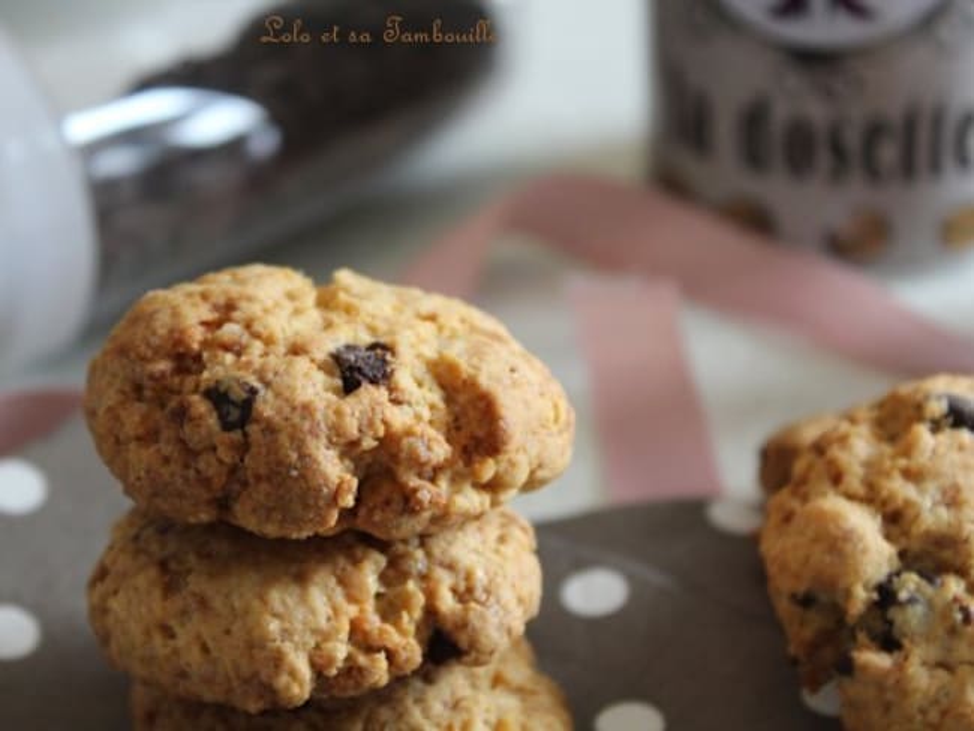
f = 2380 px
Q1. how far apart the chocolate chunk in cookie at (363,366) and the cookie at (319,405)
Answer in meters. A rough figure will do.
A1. 0.01 meters

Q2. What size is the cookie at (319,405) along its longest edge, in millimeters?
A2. 58 millimeters

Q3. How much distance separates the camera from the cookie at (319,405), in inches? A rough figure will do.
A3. 11 inches

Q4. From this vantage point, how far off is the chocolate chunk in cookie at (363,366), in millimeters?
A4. 288 millimeters

